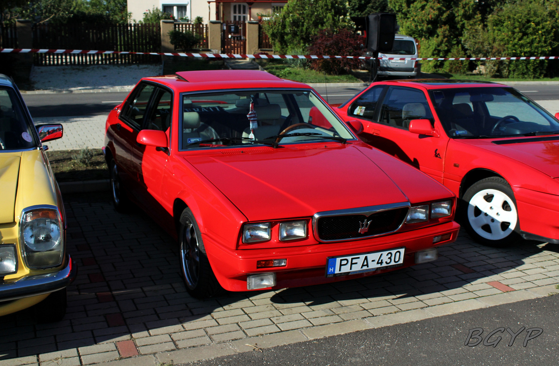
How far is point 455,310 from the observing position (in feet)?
12.7

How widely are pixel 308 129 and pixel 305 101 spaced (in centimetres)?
42

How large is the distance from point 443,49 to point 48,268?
29031 mm

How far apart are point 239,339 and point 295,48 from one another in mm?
23237

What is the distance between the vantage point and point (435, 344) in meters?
3.42

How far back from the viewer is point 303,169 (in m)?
3.96

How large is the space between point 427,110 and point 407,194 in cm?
259

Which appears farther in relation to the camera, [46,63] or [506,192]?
[46,63]

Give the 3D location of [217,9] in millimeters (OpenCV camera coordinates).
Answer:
(-4687, -13184, 39469)

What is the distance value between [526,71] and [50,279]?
28170mm

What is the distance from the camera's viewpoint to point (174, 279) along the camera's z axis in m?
4.39

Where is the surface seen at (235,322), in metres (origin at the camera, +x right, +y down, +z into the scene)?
(-0.31, 0.99, 3.66)

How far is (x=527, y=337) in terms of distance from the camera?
3.52 metres

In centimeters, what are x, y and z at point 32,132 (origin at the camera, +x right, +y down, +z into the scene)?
(-201, -41, 422)

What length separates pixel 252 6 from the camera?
38844 millimetres

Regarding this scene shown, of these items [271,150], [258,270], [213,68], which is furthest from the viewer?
[213,68]

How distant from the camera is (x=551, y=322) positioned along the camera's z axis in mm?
3705

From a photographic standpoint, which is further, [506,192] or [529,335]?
[506,192]

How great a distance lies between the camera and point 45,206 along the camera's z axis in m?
3.07

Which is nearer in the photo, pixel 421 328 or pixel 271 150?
pixel 421 328

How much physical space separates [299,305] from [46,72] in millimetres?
21974

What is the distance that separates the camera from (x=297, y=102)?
16.6 feet

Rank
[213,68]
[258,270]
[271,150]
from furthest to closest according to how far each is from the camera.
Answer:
[213,68], [271,150], [258,270]
